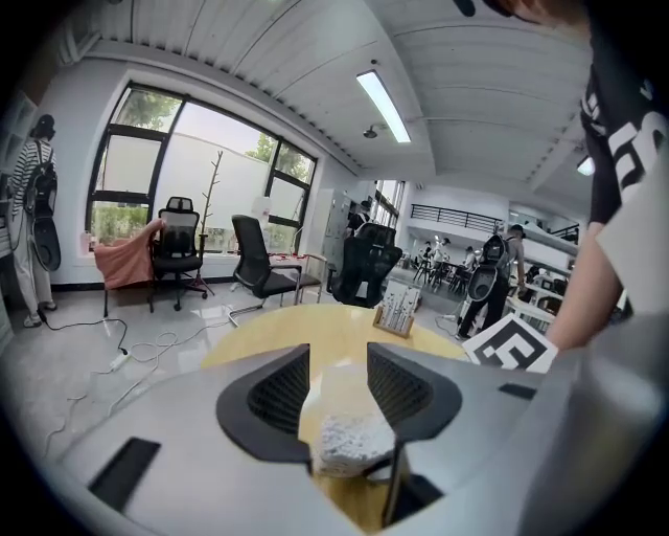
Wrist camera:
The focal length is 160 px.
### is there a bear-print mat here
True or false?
false

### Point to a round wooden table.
(315, 326)

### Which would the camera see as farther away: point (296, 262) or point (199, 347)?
Point (296, 262), by depth.

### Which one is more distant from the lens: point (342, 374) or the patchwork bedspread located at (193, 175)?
I don't see a patchwork bedspread.

